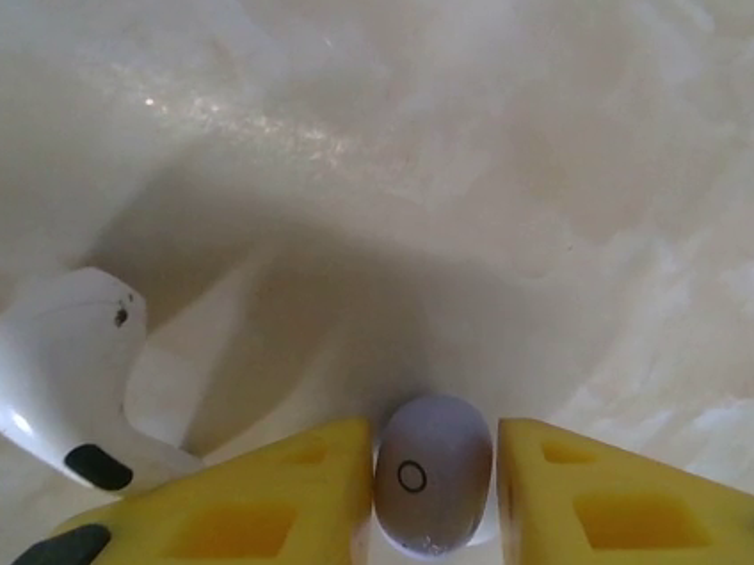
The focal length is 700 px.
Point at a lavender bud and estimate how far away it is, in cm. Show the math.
Location: (433, 471)
Edge pixels: (433, 395), (433, 557)
Span in the image = 557 - 395 = 162 px
True span ≈ 2.0 cm
Depth = focal length · true span / span in the image = 700 · 2.0 / 162 = 8.6 cm
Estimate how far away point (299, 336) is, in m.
0.087
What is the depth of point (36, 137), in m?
0.066
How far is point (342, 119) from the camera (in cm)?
8.2
